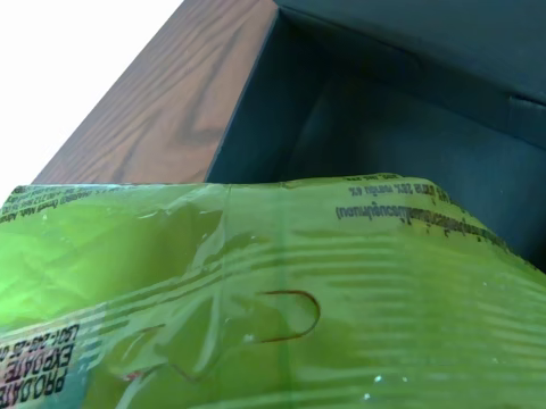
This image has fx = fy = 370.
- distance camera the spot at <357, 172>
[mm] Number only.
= 244
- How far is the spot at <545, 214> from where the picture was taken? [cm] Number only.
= 18.8
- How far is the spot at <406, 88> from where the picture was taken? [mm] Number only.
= 217
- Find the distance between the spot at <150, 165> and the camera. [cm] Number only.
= 35.1
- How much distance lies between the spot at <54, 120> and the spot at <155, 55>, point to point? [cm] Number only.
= 17.0
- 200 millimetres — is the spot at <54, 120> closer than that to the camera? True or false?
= false
